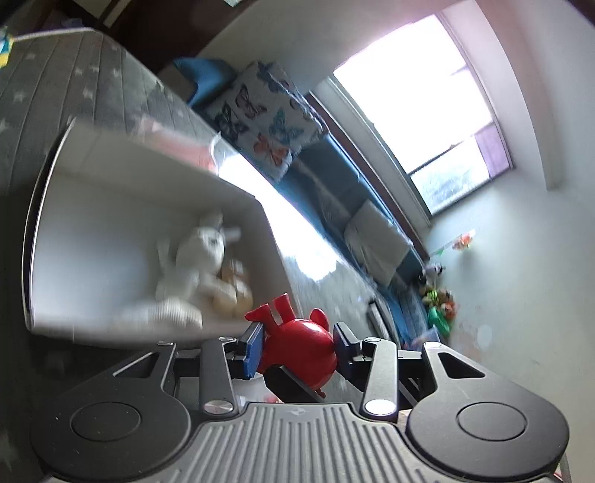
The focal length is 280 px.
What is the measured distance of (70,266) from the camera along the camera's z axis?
17.8 cm

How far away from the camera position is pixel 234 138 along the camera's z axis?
4.528 feet

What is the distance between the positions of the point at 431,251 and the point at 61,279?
9.740ft

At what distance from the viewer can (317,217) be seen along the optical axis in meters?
1.808

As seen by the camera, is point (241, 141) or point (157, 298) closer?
point (157, 298)

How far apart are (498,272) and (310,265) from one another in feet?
7.264

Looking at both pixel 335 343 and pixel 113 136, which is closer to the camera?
pixel 335 343

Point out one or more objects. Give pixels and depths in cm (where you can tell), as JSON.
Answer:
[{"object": "butterfly cushion", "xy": [268, 122], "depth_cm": 143.4}, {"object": "grey box", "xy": [67, 238], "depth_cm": 18.4}, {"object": "blue sofa", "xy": [334, 193], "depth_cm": 198.2}, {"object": "quilted star table cover", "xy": [44, 85]}, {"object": "white plush rabbit", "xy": [197, 260], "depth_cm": 26.3}]

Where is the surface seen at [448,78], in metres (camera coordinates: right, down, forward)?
(1.449, -1.771, 1.971)

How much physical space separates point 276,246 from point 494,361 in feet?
6.803

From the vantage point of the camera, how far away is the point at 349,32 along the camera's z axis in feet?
4.480

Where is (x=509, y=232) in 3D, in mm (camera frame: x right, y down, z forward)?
(2004, -276, 2075)

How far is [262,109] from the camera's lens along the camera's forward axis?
1.397 metres

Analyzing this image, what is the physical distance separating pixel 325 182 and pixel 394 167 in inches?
40.78

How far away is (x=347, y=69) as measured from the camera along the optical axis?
2074 millimetres

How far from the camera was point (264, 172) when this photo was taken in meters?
1.508

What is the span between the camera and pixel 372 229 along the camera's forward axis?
2049 millimetres

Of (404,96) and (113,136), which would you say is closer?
(113,136)
